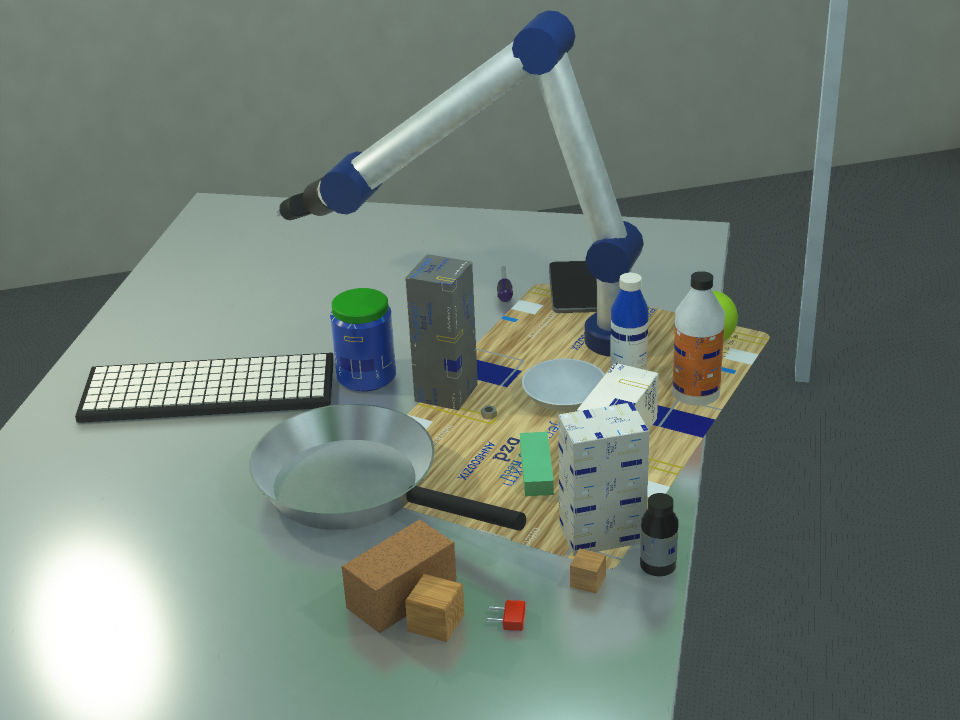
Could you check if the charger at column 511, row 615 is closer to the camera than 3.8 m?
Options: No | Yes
Yes
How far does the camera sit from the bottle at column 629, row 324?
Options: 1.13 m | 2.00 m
2.00 m
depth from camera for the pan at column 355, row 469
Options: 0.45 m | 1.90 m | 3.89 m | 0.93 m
1.90 m
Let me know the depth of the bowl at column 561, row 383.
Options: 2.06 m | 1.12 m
2.06 m
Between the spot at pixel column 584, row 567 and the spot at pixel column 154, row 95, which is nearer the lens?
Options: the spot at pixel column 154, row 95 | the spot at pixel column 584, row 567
the spot at pixel column 584, row 567
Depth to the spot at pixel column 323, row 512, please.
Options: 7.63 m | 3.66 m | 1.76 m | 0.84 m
1.76 m
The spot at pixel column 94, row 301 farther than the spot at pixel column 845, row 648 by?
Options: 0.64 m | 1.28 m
1.28 m
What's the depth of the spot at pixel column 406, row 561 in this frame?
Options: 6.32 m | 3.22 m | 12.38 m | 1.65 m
1.65 m
